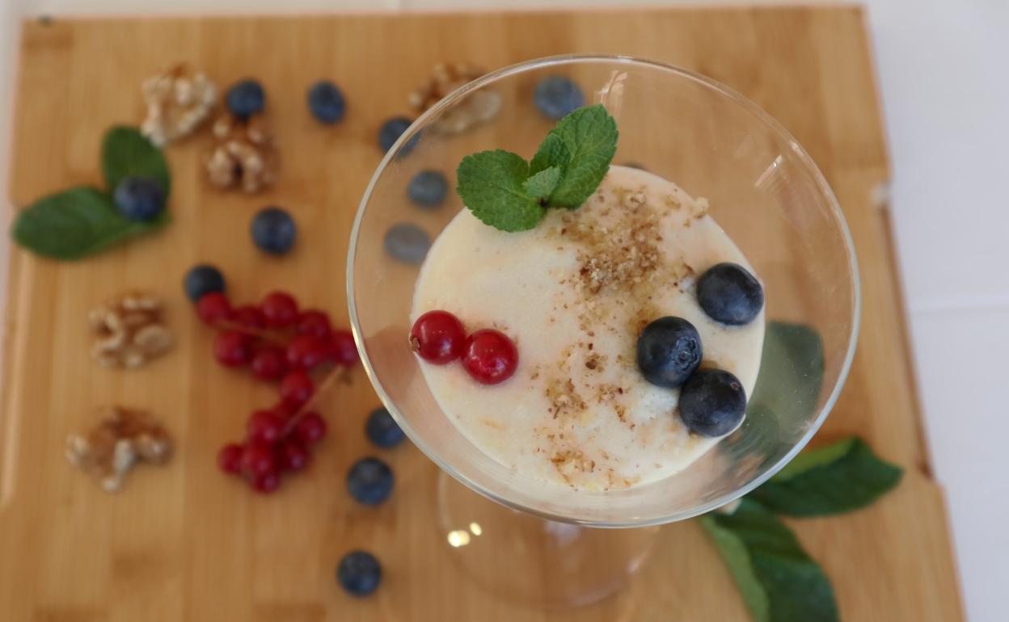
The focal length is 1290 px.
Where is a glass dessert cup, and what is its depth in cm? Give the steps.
Location: (743, 208)
Edges: (480, 578), (727, 90)
Apparent size = sqrt((727 - 480)^2 + (578 - 90)^2) = 547 px
Physical size: about 13.6 cm
Distance = focal length * physical size / apparent size = 1290 * 13.6 / 547 = 32.1 cm
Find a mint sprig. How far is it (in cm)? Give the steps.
Location: (94, 206)
Edges: (31, 250), (161, 151)
Apparent size = sqrt((161 - 31)^2 + (250 - 151)^2) = 163 px
Physical size: about 4.7 cm
Distance = focal length * physical size / apparent size = 1290 * 4.7 / 163 = 37.2 cm
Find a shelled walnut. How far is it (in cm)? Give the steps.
Location: (118, 446)
Edges: (69, 460), (166, 431)
Apparent size = sqrt((166 - 69)^2 + (460 - 431)^2) = 101 px
Physical size: about 2.7 cm
Distance = focal length * physical size / apparent size = 1290 * 2.7 / 101 = 34.5 cm
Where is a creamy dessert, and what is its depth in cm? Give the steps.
Location: (598, 333)
Edges: (423, 357), (762, 312)
Apparent size = sqrt((762 - 423)^2 + (357 - 312)^2) = 342 px
Physical size: about 8.0 cm
Distance = focal length * physical size / apparent size = 1290 * 8.0 / 342 = 30.2 cm
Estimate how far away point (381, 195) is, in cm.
31.3
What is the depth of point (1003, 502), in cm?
37.9
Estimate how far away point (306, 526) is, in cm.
35.2
